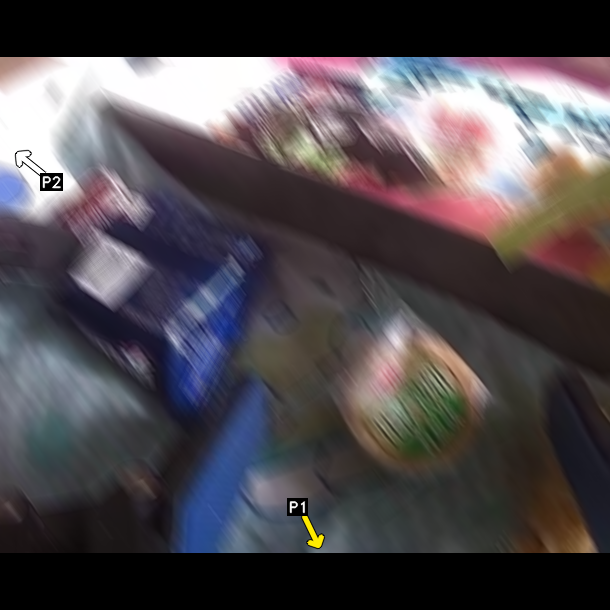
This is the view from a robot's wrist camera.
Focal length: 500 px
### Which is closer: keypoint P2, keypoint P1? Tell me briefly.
The nearer one is keypoint P1.

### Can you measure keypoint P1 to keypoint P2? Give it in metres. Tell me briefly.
Close to 0.222m.

